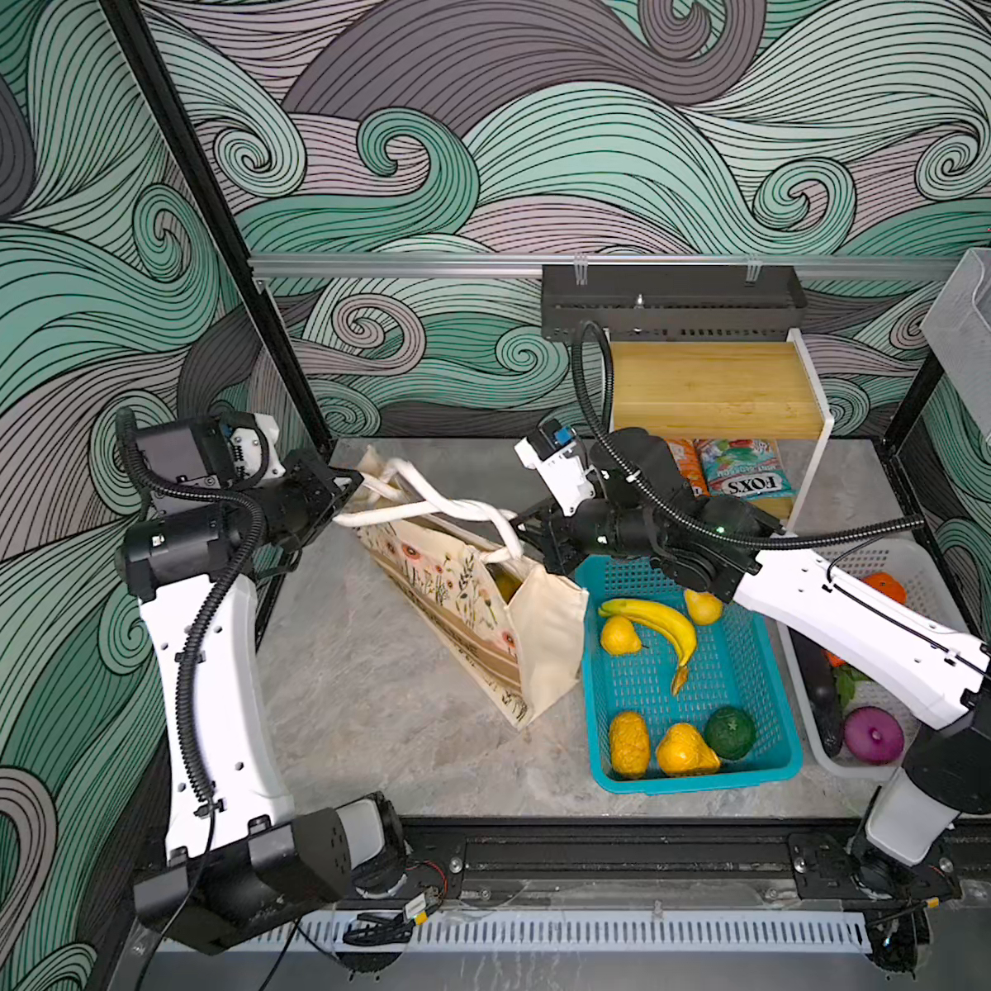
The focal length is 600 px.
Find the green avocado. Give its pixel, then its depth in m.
(729, 732), 0.807 m
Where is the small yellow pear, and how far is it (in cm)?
(618, 634), 90.9 cm
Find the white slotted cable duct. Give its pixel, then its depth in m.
(405, 931), 0.727 m
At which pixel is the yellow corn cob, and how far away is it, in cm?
(630, 745), 79.9 cm
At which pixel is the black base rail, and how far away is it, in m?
(440, 862), 0.744 m
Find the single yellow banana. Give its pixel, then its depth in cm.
(663, 619), 91.3 cm
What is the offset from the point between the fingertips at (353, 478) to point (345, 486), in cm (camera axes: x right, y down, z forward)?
0.4, 0.9, -3.4
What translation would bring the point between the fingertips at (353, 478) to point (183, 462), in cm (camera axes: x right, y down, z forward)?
-5.6, -0.9, -21.3
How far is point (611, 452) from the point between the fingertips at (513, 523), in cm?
22.7
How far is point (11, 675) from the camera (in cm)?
59.7
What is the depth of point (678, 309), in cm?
96.9
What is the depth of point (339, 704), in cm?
88.9
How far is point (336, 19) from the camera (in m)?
0.75
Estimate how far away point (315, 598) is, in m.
0.99
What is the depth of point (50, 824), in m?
0.64
